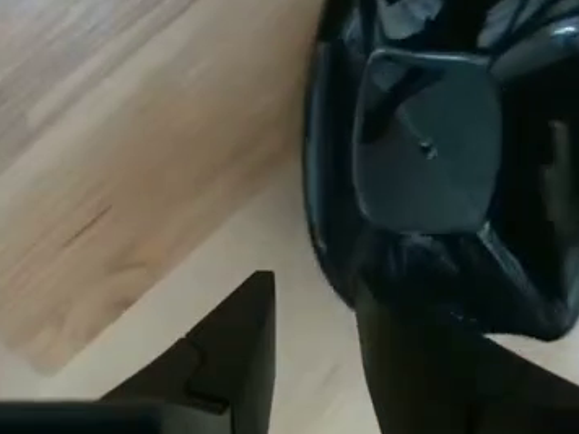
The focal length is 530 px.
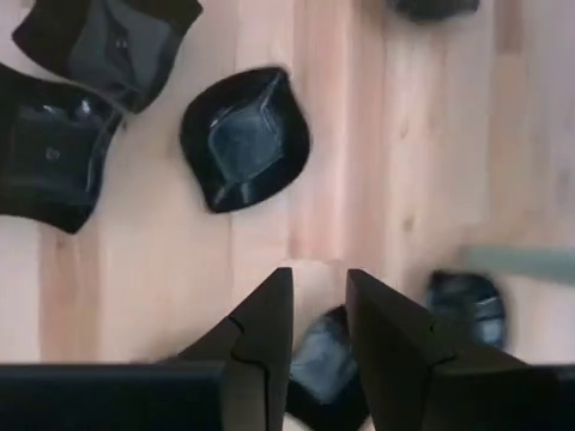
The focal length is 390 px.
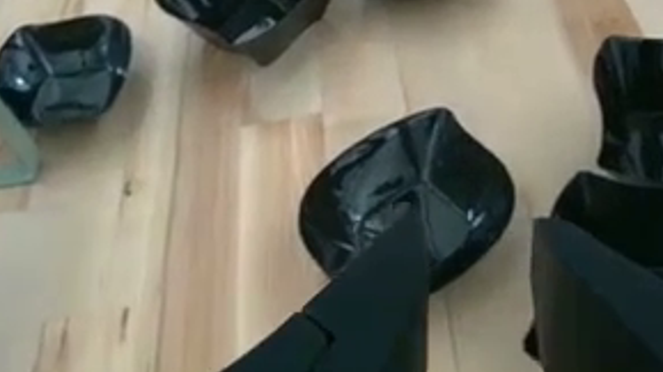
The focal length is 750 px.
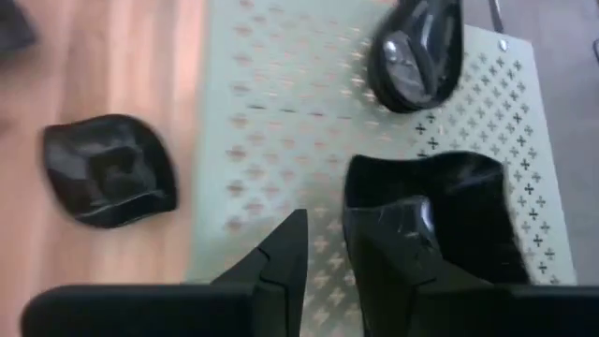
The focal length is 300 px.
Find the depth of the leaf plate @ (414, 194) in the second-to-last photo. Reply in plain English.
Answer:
The leaf plate @ (414, 194) in the second-to-last photo sits about 0.324 meters away.
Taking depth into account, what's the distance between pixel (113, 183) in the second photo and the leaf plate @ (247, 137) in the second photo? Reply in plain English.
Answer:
Close to 0.101 meters.
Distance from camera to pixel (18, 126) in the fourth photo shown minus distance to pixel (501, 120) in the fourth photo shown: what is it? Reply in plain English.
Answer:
Roughly 0.040 meters.
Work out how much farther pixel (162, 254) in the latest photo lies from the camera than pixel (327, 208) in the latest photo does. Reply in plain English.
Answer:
0.107 meters.
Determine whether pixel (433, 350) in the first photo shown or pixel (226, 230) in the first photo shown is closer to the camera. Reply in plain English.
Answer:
It looks like pixel (433, 350) in the first photo shown is nearer.
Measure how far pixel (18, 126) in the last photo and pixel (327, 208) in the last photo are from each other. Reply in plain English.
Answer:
Around 0.263 meters, point to point.
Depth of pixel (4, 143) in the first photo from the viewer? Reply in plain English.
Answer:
That's 0.111 meters.
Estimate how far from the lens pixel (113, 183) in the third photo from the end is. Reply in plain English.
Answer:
Close to 0.275 meters.
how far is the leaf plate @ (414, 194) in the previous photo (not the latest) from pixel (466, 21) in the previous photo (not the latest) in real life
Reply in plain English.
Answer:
0.142 meters
